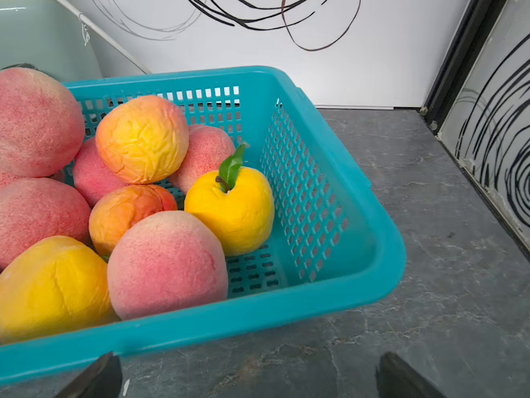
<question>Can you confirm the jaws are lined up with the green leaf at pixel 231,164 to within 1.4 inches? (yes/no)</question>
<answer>yes</answer>
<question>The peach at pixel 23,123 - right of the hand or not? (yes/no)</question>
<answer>no</answer>
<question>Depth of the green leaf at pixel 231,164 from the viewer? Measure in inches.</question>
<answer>8.9 inches</answer>
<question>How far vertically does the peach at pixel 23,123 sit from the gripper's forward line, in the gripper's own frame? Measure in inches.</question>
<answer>up 1.5 inches</answer>
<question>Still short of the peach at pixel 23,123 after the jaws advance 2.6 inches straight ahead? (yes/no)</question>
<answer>yes</answer>
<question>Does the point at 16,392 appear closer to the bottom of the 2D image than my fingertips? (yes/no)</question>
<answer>yes</answer>
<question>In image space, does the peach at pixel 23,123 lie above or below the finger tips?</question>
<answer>above</answer>
